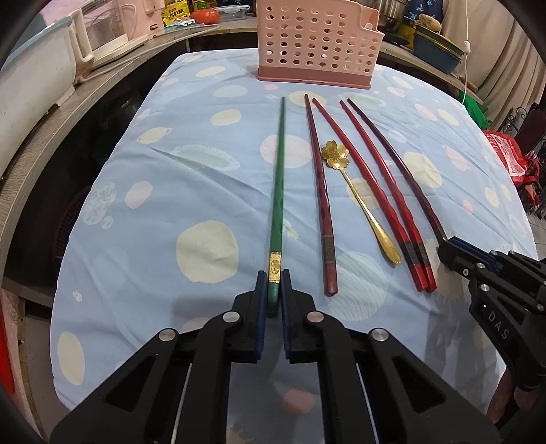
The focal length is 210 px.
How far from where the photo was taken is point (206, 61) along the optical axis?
0.32m

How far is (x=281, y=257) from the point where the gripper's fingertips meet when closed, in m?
0.01

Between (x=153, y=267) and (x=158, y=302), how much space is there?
0.083 ft

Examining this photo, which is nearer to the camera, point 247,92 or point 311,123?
point 311,123

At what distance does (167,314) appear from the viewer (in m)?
0.11

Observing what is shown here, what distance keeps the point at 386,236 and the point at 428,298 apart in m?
0.06

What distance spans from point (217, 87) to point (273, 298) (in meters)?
0.28

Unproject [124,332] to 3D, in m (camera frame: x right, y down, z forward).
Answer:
(-0.103, 0.077, 0.103)

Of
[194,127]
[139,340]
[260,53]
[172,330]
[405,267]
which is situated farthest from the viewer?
[260,53]

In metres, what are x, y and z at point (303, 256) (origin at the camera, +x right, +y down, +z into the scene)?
(0.020, 0.023, 0.135)

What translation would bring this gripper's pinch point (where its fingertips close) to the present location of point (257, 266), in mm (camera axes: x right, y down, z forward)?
(-10, -6, 1)

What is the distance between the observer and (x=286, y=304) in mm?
91

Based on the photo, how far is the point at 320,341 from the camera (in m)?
0.07

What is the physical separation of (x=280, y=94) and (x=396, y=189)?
0.18 meters

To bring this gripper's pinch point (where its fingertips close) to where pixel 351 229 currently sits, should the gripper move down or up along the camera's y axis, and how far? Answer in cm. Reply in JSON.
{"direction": "up", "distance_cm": 2.9}

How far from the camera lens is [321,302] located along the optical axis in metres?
0.12

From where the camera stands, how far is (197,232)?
14.2 centimetres

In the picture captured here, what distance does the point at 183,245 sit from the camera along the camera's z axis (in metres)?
0.14

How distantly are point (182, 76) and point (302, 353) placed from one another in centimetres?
42.1

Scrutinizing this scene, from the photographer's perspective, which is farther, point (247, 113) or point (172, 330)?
point (247, 113)

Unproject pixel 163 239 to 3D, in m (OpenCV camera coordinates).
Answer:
(-0.081, 0.013, 0.139)

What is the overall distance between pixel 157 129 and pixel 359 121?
23.9 centimetres

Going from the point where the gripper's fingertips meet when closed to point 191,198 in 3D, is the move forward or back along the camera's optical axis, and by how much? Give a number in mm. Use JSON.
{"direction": "forward", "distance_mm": 25}

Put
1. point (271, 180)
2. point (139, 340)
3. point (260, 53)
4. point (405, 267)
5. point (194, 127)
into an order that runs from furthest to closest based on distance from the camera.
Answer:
point (260, 53) → point (194, 127) → point (271, 180) → point (405, 267) → point (139, 340)

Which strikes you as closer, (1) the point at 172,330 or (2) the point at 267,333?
(1) the point at 172,330

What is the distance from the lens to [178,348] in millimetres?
62

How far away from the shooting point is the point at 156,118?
218mm
